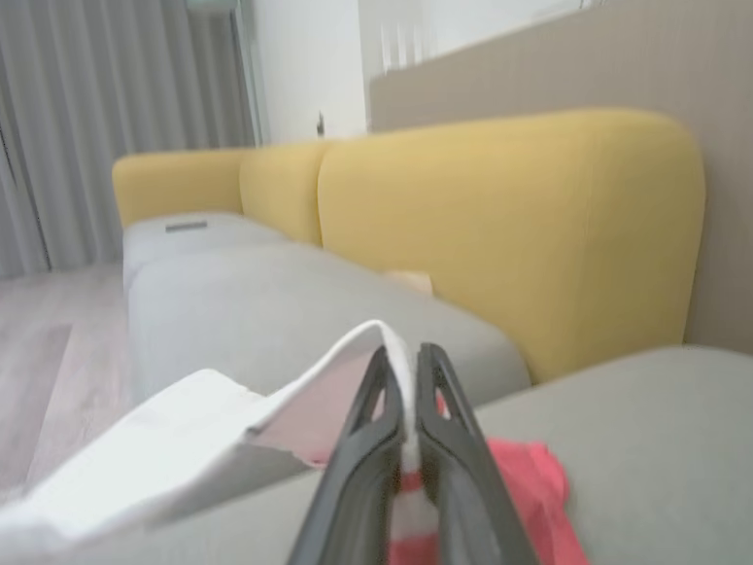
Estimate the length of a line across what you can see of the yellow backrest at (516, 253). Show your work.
True size: about 45.1 cm
Edge pixels: (502, 120), (530, 370)
Size in the image = sqrt((530 - 502)^2 + (370 - 120)^2) = 252 px
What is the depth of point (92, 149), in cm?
297.5
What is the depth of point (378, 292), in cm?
96.4
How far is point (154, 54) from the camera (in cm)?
300.9
